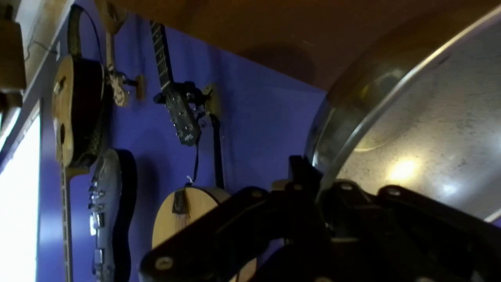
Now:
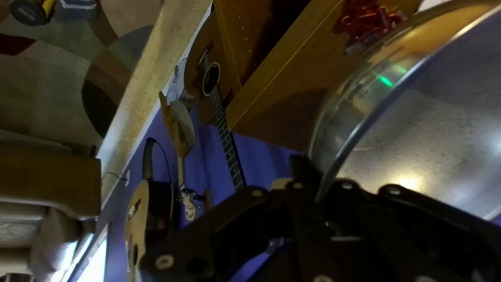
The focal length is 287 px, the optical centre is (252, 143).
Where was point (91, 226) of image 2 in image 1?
[16, 100]
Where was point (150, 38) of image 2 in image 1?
out of view
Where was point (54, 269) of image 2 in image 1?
out of view
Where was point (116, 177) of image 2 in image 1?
[44, 48]
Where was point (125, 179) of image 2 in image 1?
[55, 52]
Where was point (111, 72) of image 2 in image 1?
out of view
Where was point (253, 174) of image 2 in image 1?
[185, 67]
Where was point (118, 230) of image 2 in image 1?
[48, 107]
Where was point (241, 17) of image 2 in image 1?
out of view
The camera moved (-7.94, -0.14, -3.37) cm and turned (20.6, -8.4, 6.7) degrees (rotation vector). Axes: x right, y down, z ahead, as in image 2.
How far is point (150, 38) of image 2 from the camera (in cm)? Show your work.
Match in image 1: out of view, so can't triangulate
Depth ≈ 178.8 cm
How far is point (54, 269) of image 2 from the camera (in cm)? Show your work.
Match in image 1: out of view, so can't triangulate
Depth ≈ 227.3 cm
